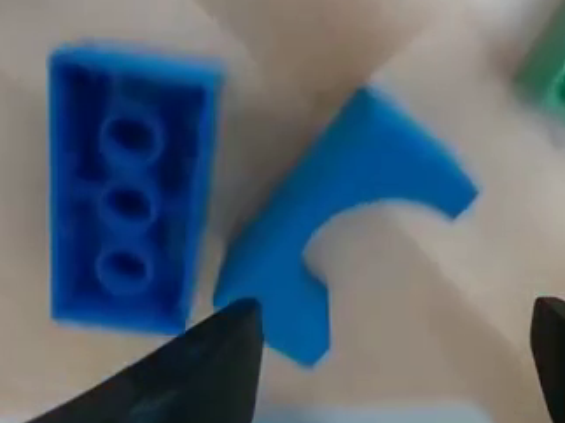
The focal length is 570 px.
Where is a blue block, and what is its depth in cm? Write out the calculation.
Location: (133, 98)
Opposite edges: (52, 178), (204, 198)
Span in pixels = √((204 − 52)² + (198 − 178)²) = 153 px
Physical span ≈ 3.2 cm
Depth = focal length × physical span / span in pixels = 570 × 3.2 / 153 = 11.9 cm
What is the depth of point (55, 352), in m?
0.17
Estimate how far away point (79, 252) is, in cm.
13.3
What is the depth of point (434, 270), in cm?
16.4
